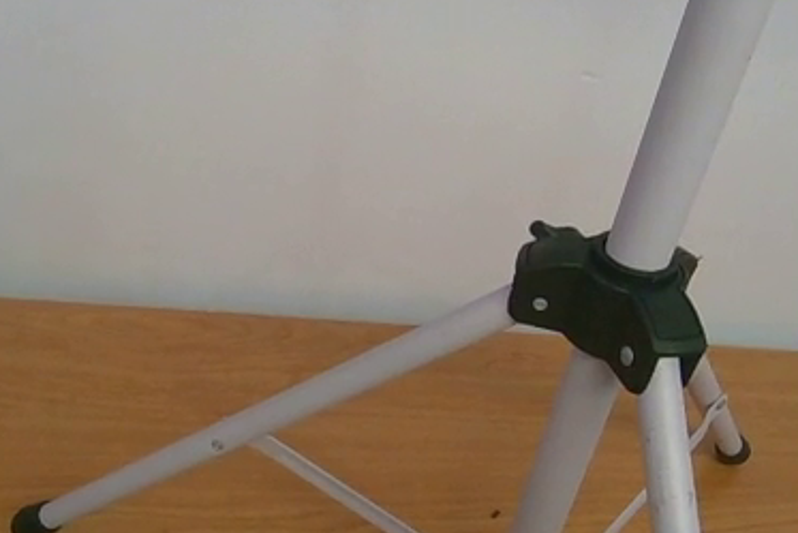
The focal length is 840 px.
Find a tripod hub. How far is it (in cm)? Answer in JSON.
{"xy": [615, 302], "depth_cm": 24.4}
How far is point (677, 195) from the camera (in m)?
0.229
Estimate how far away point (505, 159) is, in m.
0.548
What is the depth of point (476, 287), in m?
0.612
